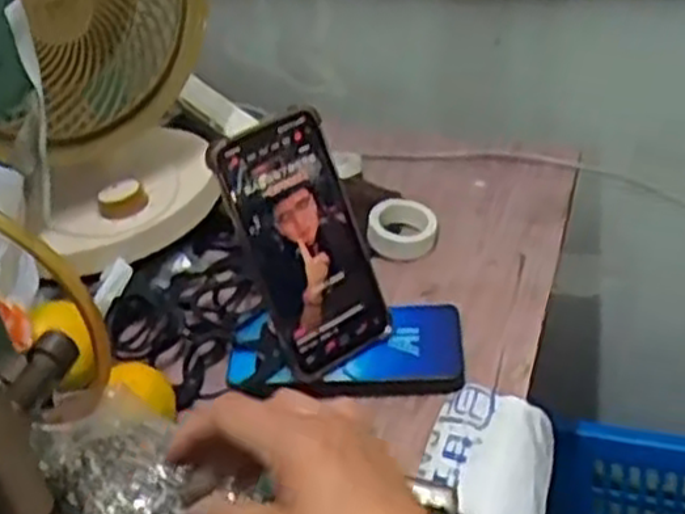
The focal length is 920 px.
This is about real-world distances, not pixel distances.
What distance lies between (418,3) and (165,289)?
1.558ft

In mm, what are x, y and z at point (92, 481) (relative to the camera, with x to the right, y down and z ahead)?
(-130, 116, 475)

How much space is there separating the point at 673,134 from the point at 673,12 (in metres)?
0.134

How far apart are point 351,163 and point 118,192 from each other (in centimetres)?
23.4

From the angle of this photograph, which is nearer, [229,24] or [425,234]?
[425,234]

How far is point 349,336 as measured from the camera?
62.1 cm

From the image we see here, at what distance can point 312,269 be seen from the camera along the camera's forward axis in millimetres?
599

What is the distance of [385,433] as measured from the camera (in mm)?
618

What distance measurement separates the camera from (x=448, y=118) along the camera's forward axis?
1134 millimetres

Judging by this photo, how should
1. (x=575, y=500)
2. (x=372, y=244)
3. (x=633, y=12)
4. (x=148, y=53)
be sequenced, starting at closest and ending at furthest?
(x=148, y=53) < (x=372, y=244) < (x=633, y=12) < (x=575, y=500)

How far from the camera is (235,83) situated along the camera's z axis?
3.645 feet

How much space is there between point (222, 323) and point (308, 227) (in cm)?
13.2

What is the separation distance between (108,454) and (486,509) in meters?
0.228

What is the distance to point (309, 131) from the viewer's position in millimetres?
586

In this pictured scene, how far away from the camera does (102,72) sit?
654 millimetres

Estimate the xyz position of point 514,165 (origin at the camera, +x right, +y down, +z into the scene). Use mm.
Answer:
(151, -81, 818)

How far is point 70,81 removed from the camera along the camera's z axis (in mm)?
652

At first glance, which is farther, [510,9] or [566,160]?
[510,9]

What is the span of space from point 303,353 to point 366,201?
8.76 inches

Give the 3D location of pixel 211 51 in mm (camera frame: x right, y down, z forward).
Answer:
(-155, -242, 1071)

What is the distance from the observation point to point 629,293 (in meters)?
1.105

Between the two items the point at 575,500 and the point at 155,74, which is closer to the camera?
the point at 155,74

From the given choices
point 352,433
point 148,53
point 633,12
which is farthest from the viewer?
point 633,12
